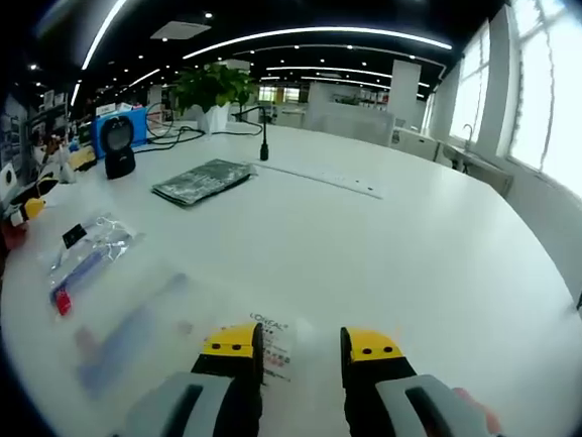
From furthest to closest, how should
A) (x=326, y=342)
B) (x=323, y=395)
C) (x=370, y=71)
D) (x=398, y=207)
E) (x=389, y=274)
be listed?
(x=370, y=71)
(x=398, y=207)
(x=389, y=274)
(x=326, y=342)
(x=323, y=395)

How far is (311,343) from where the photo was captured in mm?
122

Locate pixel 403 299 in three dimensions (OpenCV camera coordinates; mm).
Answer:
(94, 68, 154)

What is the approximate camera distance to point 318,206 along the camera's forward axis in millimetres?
284

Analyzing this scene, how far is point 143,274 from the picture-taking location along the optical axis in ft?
0.514

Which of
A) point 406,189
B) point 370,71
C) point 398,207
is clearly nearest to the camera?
point 398,207

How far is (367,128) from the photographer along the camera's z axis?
888 mm

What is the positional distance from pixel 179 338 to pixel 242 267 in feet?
0.273

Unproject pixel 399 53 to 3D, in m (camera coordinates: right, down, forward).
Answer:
(2.234, -3.623, 3.157)

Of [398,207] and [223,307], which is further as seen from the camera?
[398,207]

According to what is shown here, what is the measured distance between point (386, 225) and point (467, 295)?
13.5cm

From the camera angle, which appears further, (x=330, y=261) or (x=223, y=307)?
(x=330, y=261)

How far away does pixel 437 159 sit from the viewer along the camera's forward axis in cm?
198.4

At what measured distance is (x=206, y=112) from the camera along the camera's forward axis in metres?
0.762

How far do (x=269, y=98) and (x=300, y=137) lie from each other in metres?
5.446

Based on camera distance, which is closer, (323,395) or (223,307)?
(323,395)

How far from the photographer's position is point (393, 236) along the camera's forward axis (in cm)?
23.3

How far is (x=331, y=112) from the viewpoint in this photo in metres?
0.967

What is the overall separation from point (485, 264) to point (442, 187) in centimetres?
30.0

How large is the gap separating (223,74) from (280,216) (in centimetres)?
73.8

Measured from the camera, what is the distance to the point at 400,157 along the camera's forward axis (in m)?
0.642

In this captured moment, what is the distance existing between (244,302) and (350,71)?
20.041 ft

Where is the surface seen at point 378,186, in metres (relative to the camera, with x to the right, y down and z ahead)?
(0.161, -0.061, 0.370)
